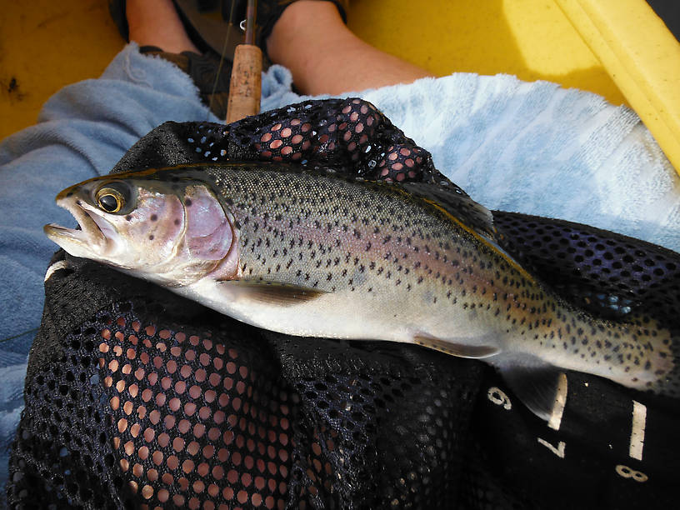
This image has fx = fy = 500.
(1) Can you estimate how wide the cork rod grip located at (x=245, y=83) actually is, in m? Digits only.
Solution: 0.024
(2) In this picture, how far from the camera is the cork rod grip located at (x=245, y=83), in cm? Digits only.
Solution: 39.3
